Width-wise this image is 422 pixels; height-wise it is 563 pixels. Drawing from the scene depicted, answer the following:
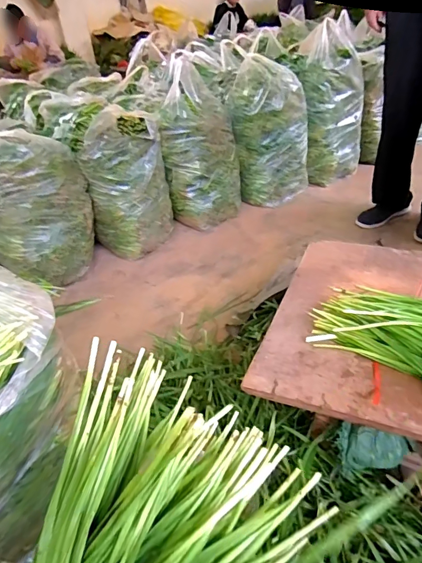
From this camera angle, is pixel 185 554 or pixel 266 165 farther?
pixel 266 165

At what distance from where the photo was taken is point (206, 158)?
1535mm

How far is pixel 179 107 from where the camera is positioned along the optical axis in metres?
1.426

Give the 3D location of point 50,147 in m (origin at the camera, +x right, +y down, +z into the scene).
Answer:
(-0.490, -0.410, 1.254)

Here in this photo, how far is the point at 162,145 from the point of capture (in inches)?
58.37

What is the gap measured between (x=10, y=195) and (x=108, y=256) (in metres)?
0.423

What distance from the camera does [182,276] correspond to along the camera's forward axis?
1.441 m

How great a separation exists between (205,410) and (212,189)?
103.5 centimetres

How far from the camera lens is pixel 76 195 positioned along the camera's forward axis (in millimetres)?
1368

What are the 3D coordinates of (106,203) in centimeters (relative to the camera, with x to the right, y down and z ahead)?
(-36.3, -27.1, 142.9)

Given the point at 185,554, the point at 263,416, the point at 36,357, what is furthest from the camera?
the point at 263,416

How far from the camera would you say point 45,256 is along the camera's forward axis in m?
1.330

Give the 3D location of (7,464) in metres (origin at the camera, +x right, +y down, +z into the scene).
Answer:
(-0.267, 0.240, 0.533)

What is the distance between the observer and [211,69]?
5.792 ft

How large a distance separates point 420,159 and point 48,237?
139.7cm

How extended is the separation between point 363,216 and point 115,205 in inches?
36.87

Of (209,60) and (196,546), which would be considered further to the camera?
(209,60)

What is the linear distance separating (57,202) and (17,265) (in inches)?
9.71

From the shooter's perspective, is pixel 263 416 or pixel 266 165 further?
pixel 266 165

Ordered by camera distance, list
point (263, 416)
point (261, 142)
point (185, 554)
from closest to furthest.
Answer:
1. point (185, 554)
2. point (263, 416)
3. point (261, 142)

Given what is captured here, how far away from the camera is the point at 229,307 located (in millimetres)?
1274

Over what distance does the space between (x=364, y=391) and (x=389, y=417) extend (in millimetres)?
42

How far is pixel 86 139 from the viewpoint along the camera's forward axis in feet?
4.232
